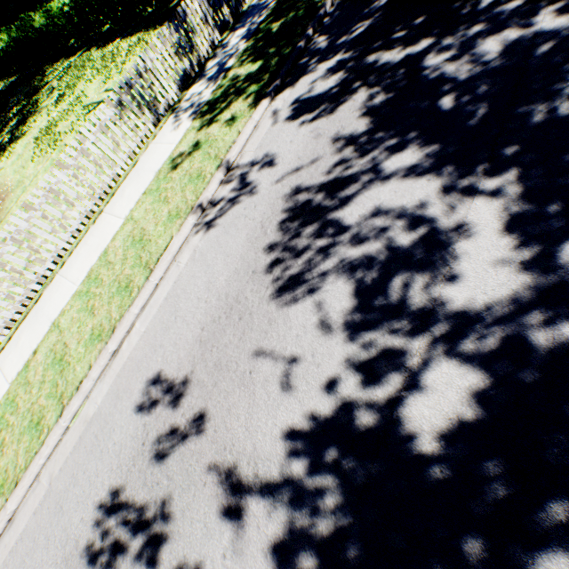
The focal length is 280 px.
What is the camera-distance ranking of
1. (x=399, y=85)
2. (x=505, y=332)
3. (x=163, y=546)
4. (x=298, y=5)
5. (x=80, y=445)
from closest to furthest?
(x=505, y=332)
(x=163, y=546)
(x=80, y=445)
(x=399, y=85)
(x=298, y=5)

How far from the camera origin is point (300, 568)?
2701 millimetres

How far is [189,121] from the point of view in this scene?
7.20 m

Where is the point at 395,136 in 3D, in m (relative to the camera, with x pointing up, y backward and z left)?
(2.30, -4.41, -1.72)

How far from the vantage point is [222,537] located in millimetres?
3082

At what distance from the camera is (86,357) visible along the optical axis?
5.04 m

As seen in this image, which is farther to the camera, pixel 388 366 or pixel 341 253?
pixel 341 253

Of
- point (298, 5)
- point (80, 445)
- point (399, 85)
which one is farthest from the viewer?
point (298, 5)

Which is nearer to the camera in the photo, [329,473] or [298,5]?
[329,473]

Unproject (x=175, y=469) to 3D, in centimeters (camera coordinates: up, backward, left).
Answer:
(-236, -362, 139)

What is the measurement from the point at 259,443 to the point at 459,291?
9.38ft

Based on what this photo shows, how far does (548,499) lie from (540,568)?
18.6 inches

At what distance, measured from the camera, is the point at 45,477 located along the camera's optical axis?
14.6ft

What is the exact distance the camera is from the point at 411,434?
2.79m

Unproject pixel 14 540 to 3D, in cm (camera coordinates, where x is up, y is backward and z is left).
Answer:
(-377, -418, 397)

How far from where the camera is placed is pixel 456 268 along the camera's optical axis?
3252 mm

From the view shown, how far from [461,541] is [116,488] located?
13.4 feet

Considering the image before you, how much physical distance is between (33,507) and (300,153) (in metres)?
7.10

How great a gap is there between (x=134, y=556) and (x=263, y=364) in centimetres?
267

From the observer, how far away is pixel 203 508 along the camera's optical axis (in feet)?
10.8

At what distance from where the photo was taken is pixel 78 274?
6.32 m

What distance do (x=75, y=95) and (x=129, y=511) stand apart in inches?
659

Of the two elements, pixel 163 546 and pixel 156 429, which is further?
pixel 156 429
